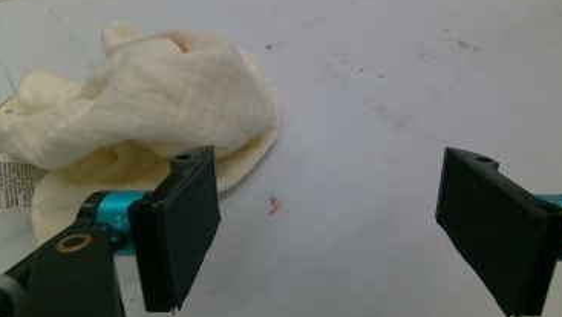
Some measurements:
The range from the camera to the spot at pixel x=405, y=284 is 146 mm.
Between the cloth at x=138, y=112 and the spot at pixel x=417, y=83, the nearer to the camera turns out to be the cloth at x=138, y=112.
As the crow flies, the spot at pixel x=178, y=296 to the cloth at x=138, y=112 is 89 mm.
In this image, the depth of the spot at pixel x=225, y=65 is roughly 151 mm.
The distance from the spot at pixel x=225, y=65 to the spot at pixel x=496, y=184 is 117 mm.
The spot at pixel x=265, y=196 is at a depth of 178 mm.
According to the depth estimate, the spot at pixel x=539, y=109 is 199 mm from the camera.
